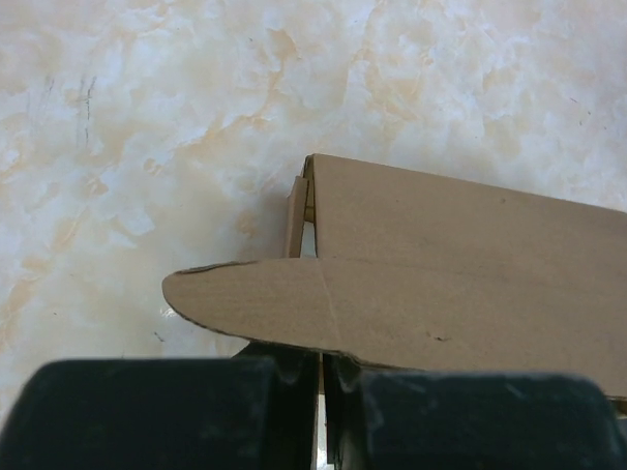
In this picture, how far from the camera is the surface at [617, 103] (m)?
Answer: 0.315 m or so.
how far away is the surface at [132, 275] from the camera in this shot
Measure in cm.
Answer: It's about 20.6 cm away.
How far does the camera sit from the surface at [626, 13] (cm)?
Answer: Approximately 33.1 cm.
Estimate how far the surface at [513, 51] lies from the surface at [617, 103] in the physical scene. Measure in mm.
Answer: Just about 101 mm.
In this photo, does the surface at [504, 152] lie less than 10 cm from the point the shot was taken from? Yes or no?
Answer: no
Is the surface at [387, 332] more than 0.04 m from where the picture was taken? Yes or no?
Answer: yes
